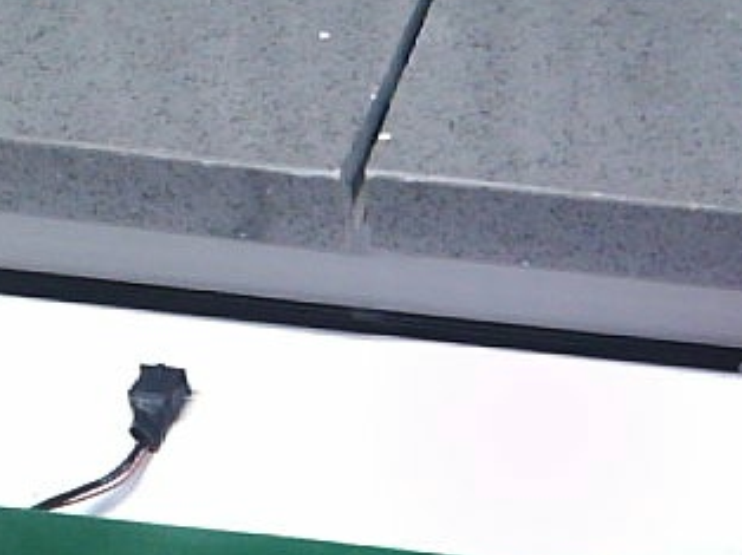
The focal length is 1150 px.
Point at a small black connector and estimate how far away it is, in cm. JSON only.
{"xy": [159, 395], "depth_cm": 49.0}
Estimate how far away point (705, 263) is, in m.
0.474
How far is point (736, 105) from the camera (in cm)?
50.6
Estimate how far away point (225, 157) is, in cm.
47.0
